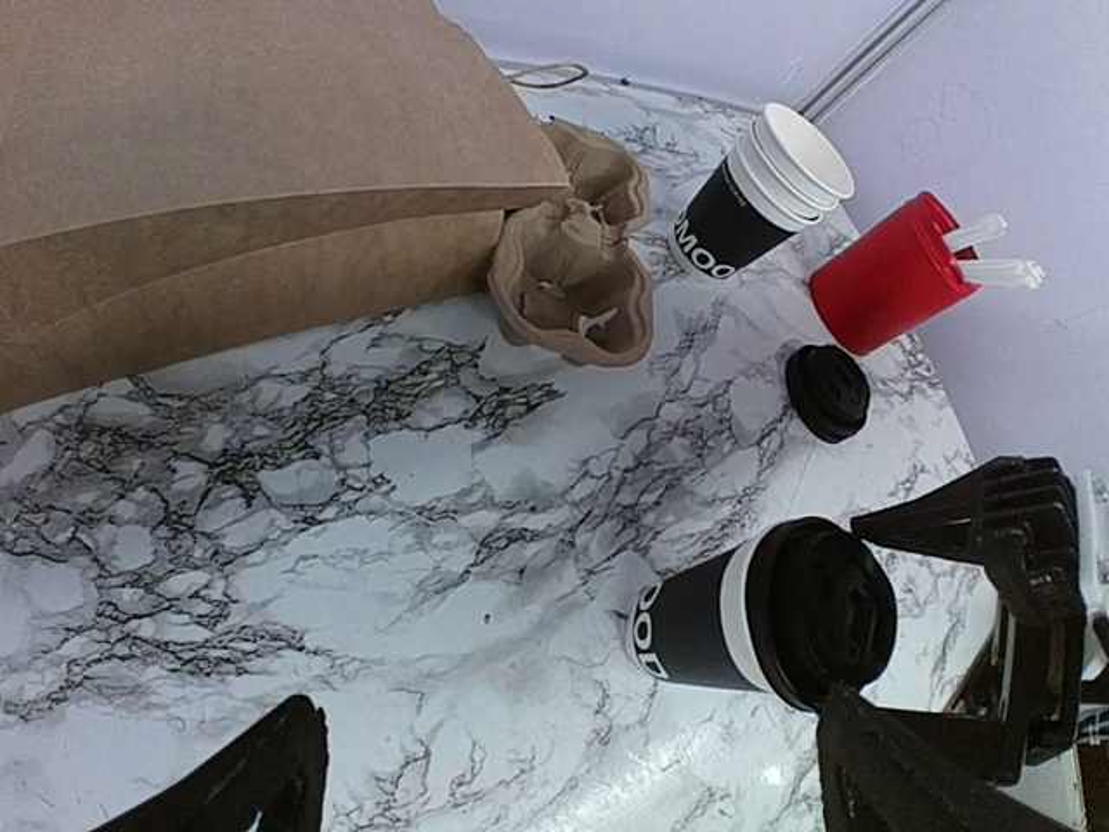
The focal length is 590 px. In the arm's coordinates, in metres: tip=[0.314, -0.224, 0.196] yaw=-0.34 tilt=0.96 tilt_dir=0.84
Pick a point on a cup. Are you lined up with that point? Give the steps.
Cup: at (787, 616)
Where the gripper would land if lowered vertically: (380, 692)
Offset right in the image ~ 0.133 m
Offset up in the image ~ 0.029 m
Image right, in the arm's axes = (cos(yaw), sin(yaw)) = (cos(-0.34), sin(-0.34)) = (0.943, -0.333)
Image up, in the arm's axes = (-sin(yaw), cos(yaw)) = (0.333, 0.943)
Move = offset right * image right + offset up * image up = 0.133 * (0.943, -0.333) + 0.029 * (0.333, 0.943) = (0.135, -0.017) m
New position = tip + move = (0.314, -0.224) + (0.135, -0.017) = (0.449, -0.241) m
Distance to move = sqrt(0.135**2 + (-0.017)**2) = 0.136 m
Lined up (within 0.02 m)? 0.136 >= 0.02, so no
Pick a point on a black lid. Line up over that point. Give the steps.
Black lid: at (825, 382)
Where the gripper would land if lowered vertically: (380, 692)
Offset right in the image ~ 0.331 m
Offset up in the image ~ 0.232 m
Image right, in the arm's axes = (cos(yaw), sin(yaw)) = (cos(-0.34), sin(-0.34)) = (0.943, -0.333)
Image up, in the arm's axes = (-sin(yaw), cos(yaw)) = (0.333, 0.943)
Move = offset right * image right + offset up * image up = 0.331 * (0.943, -0.333) + 0.232 * (0.333, 0.943) = (0.389, 0.109) m
New position = tip + move = (0.314, -0.224) + (0.389, 0.109) = (0.703, -0.115) m
Distance to move = sqrt(0.389**2 + 0.109**2) = 0.404 m
Lined up to begin with (within 0.02 m)? 0.404 >= 0.02, so no
